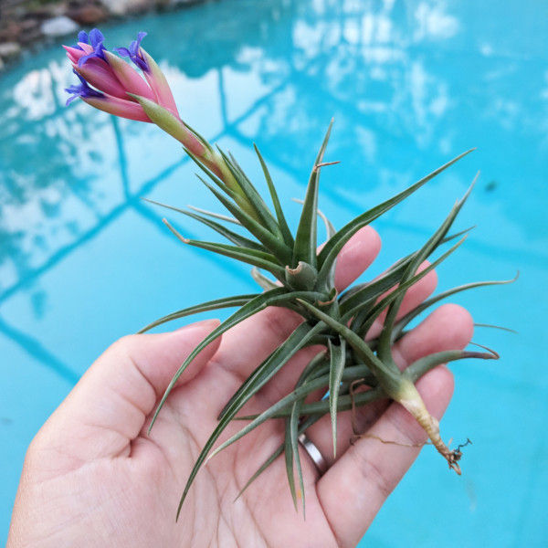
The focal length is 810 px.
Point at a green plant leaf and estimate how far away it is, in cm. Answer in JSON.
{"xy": [250, 392], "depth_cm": 23.8}
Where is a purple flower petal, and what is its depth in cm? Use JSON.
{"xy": [135, 52], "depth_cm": 21.9}
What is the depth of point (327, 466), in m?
0.28
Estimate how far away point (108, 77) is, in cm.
21.9
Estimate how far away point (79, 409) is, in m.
0.25
